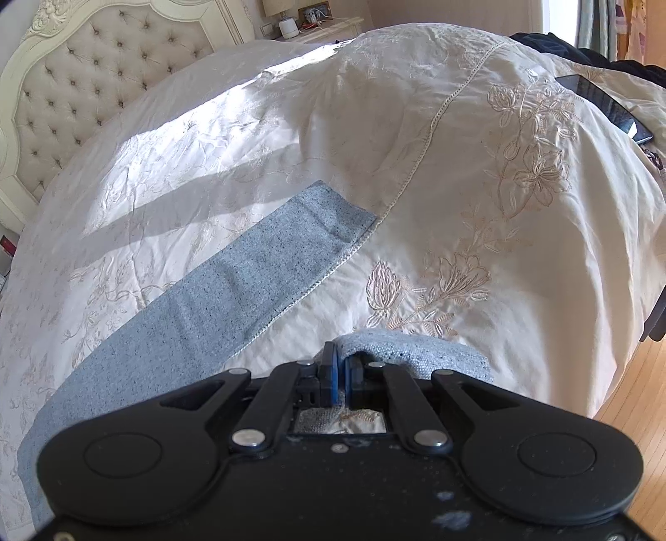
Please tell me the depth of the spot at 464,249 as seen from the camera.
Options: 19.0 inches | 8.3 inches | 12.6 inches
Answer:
12.6 inches
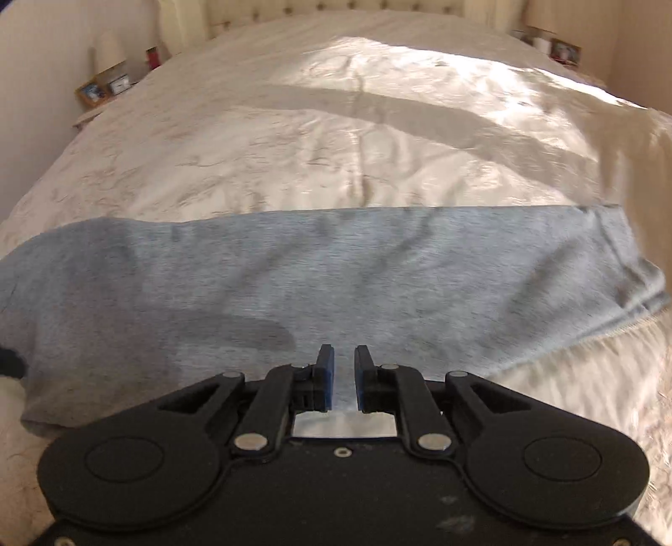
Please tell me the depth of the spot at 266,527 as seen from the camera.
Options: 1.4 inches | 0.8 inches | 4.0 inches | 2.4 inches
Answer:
1.4 inches
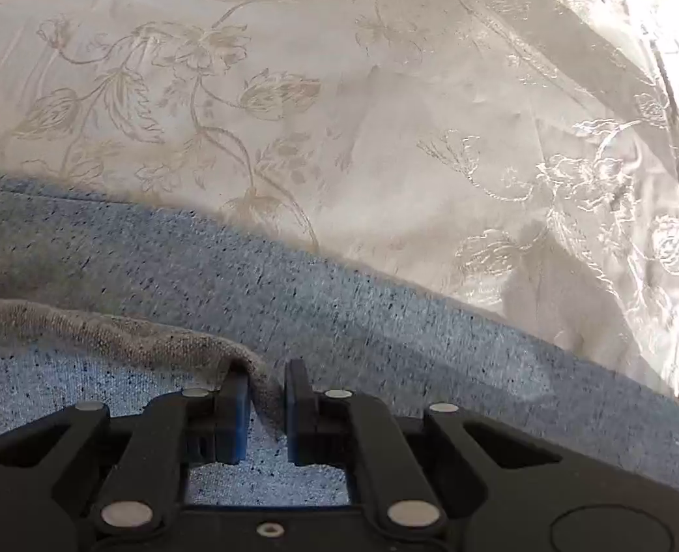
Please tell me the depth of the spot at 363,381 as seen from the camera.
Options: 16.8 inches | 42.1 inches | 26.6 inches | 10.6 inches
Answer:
10.6 inches
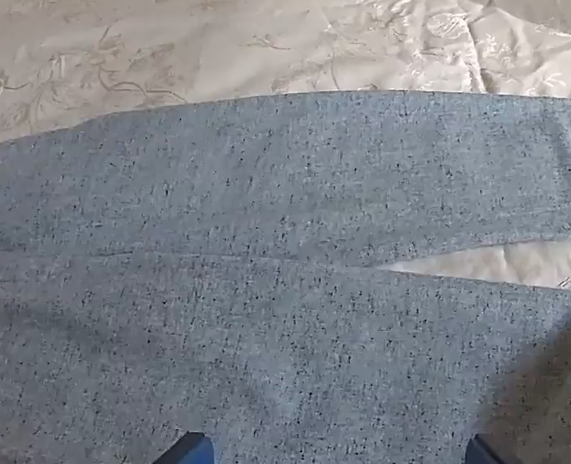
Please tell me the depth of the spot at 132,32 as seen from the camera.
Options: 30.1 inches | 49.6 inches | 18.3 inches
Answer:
30.1 inches
